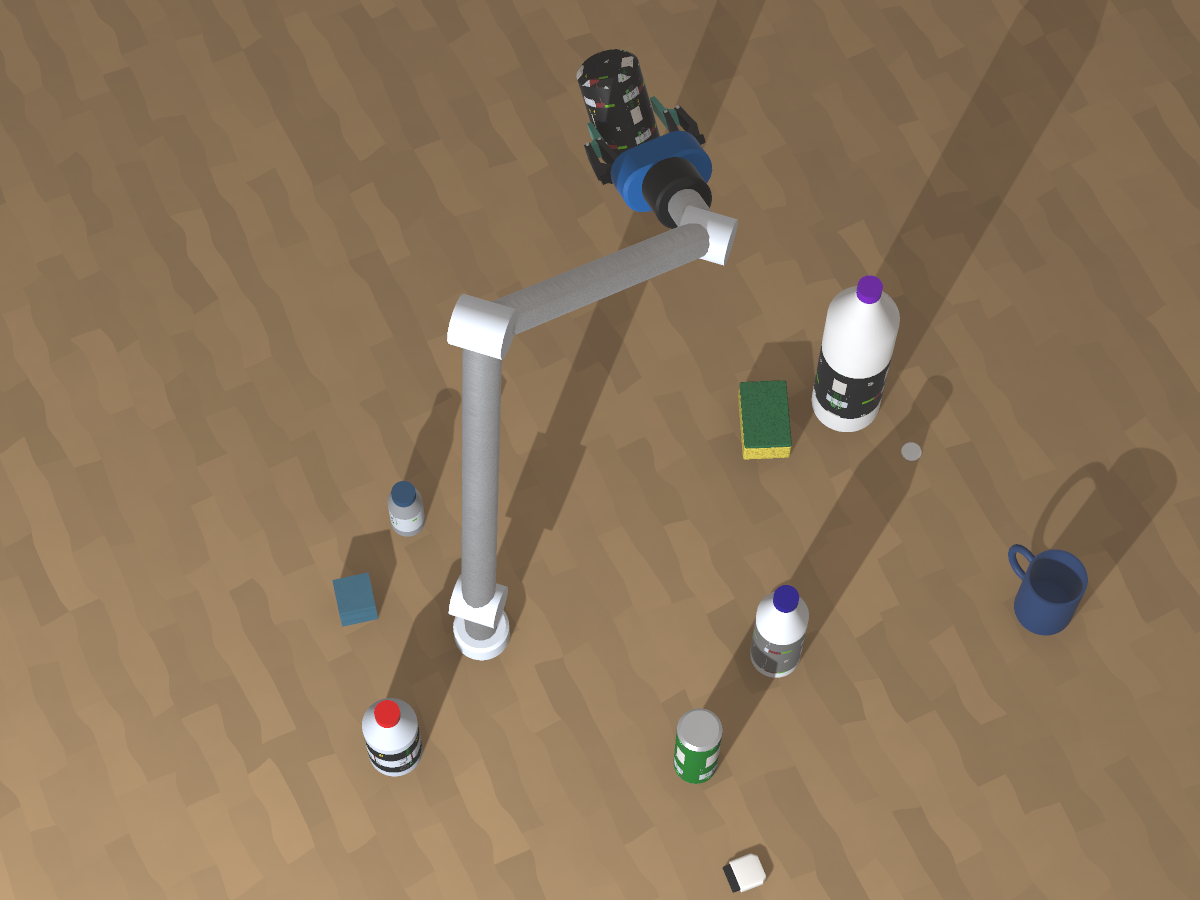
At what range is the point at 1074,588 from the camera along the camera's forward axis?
310.3 cm

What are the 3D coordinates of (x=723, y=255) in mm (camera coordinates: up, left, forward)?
(212, -135, 2743)

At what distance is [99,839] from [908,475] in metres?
1.100

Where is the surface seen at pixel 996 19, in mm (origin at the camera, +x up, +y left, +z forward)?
(599, -551, 3501)

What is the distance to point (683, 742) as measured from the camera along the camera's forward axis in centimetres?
292.1

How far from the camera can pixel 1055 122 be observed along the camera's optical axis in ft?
11.257

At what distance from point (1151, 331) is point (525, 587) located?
2.926ft

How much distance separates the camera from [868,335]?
3010 millimetres

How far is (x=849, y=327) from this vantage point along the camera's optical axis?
3.011 metres

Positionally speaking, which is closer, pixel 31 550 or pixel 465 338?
pixel 465 338

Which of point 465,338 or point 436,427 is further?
point 436,427

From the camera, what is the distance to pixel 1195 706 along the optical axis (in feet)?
10.109

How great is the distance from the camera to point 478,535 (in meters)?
2.839

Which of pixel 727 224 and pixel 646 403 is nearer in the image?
pixel 727 224

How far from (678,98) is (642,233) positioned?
0.715 feet

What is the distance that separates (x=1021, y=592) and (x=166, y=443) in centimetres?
109.6

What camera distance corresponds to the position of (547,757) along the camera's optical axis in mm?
3050
